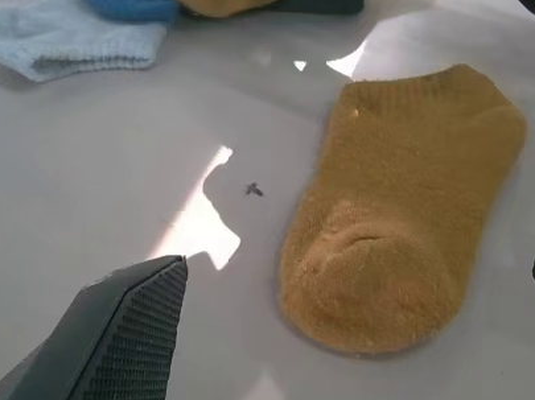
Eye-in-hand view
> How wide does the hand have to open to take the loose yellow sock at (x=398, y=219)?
around 7.7 cm
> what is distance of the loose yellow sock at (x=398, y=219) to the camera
around 21.1 cm
